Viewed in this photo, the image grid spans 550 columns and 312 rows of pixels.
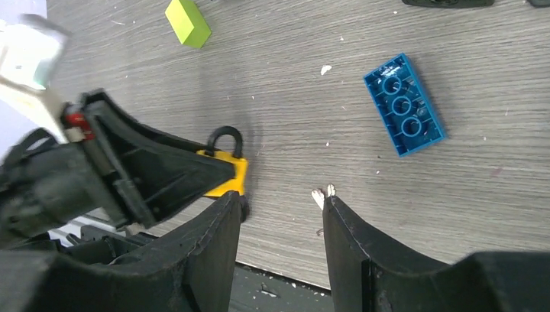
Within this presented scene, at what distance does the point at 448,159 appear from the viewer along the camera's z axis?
223 millimetres

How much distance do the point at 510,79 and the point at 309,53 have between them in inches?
5.99

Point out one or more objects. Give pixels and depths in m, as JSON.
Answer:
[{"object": "blue toy brick", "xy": [405, 103], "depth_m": 0.232}, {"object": "green block", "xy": [186, 21], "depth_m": 0.349}]

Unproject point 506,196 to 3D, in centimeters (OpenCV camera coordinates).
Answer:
(14.8, 2.6, 20.3)

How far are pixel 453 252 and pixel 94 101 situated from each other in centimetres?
28.5

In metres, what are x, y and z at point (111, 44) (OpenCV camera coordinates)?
(-0.238, -0.162, 0.491)

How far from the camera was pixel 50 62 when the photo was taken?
202mm

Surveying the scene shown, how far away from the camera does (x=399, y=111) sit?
0.23 metres

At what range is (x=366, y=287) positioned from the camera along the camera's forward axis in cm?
6.9

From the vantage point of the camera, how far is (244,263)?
34.6cm

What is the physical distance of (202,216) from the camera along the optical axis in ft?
0.38

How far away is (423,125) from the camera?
0.22 metres

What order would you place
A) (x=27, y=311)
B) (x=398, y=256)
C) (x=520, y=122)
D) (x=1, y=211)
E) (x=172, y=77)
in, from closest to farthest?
(x=27, y=311)
(x=398, y=256)
(x=520, y=122)
(x=1, y=211)
(x=172, y=77)

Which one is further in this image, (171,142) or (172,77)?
(172,77)

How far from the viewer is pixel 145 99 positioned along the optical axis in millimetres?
444

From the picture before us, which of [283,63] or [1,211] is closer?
[1,211]

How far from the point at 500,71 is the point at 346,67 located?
10.8 cm

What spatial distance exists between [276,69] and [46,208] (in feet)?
0.70
